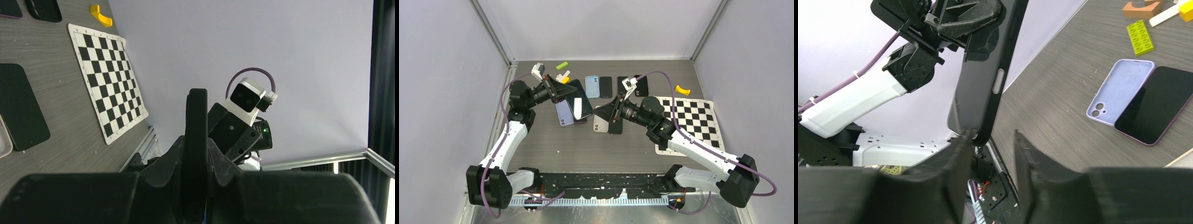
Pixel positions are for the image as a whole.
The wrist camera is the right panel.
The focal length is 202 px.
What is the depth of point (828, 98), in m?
0.33
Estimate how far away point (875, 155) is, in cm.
40.2
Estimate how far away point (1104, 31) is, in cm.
53.0
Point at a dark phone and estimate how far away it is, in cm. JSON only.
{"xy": [1154, 105], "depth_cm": 35.1}
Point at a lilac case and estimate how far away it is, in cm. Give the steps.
Position in the image: (1119, 88)
Opposite edges: (1096, 120), (1139, 59)
Span in pixels = sqrt((1139 - 1096)^2 + (120 - 59)^2) = 75 px
Real span ≈ 15.7 cm
Depth = focal length * real span / span in pixels = 202 * 15.7 / 75 = 42.3 cm
